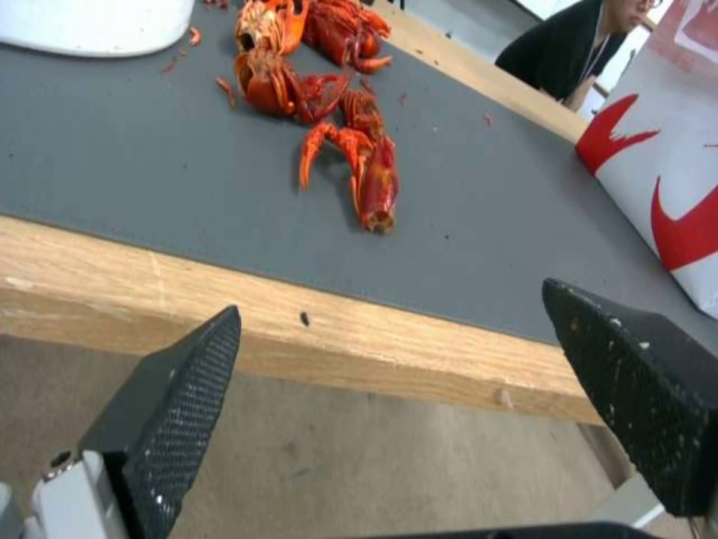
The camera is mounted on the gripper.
hey which is further back, the spot at (x=209, y=142) or the spot at (x=484, y=46)
A. the spot at (x=209, y=142) B. the spot at (x=484, y=46)
B.
Which is closer to where the photo was taken from, the spot at (x=204, y=207) or the spot at (x=155, y=442)?
A. the spot at (x=155, y=442) B. the spot at (x=204, y=207)
A.
For this image, determine the depth of the spot at (x=445, y=333).
A. 9.2 centimeters B. 19.7 centimeters C. 4.3 centimeters D. 42.0 centimeters
B.
Checking: how far is the spot at (x=220, y=211) from my camera right now?
A. 8.2 centimeters B. 17.9 centimeters
B.
Give me the range from the camera to the spot at (x=412, y=310).
A. 30.3 centimeters B. 19.6 centimeters C. 12.7 centimeters
B.
